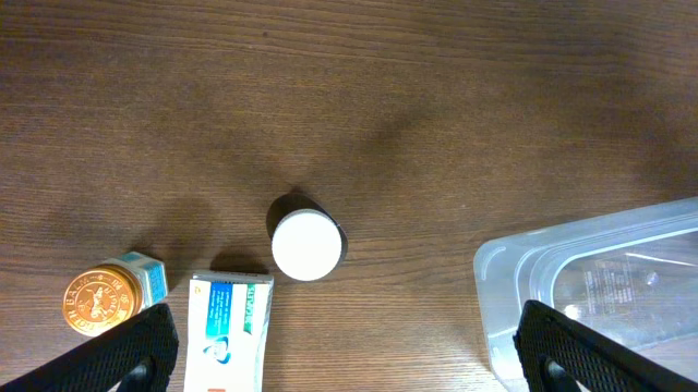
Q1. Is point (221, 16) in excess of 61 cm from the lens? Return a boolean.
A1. False

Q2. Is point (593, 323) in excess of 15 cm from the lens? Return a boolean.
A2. True

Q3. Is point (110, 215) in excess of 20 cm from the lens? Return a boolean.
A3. True

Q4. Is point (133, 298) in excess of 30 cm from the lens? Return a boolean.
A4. False

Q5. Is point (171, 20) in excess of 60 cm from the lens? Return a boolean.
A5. False

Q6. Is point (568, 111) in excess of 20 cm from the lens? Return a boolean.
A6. True

